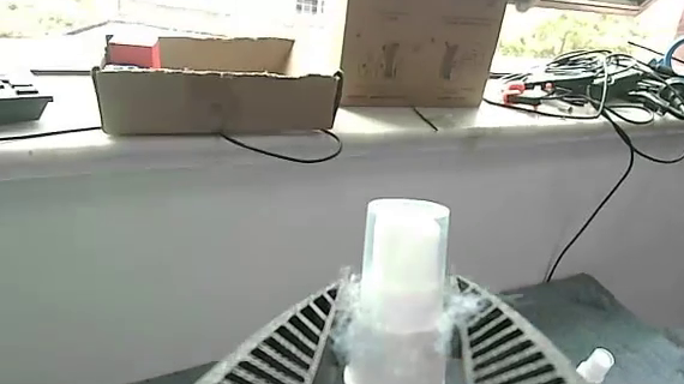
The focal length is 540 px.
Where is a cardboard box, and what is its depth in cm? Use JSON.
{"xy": [241, 84], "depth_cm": 43.5}
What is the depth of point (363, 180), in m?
0.58
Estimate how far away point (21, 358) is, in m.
0.48
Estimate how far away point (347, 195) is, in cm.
58.1
